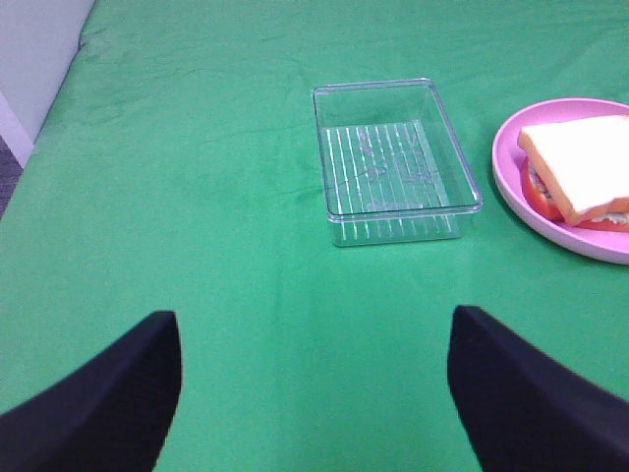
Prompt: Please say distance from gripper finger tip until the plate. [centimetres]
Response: approx. 42.1cm

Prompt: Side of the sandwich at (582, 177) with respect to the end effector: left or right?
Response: right

